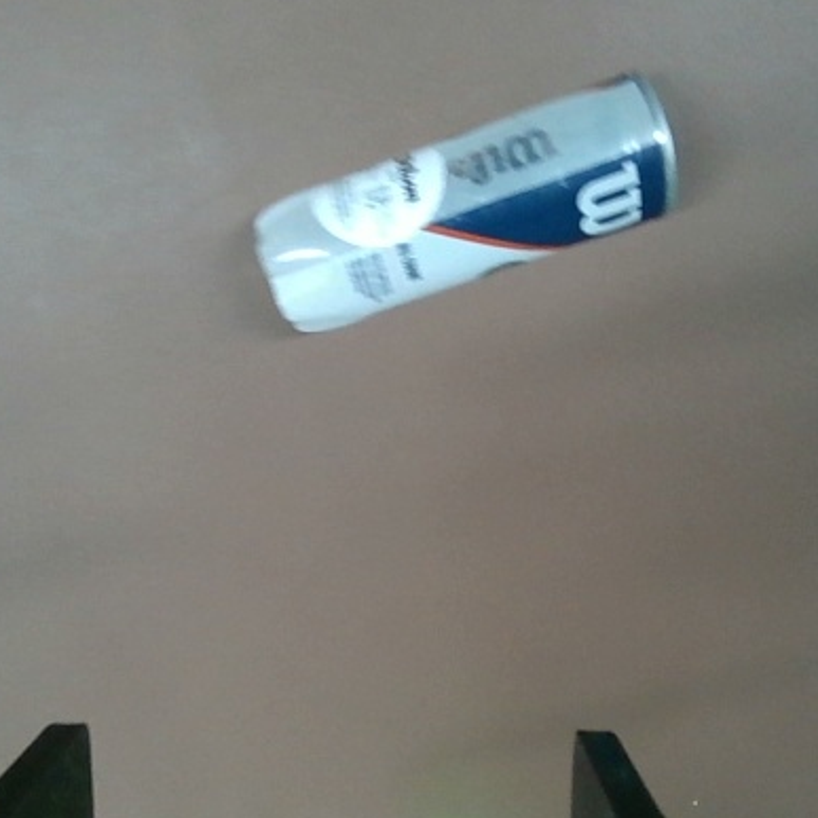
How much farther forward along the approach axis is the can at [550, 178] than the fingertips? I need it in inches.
10.1 in
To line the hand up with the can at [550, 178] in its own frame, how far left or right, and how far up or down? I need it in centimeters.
9.2 cm right, 18.3 cm up
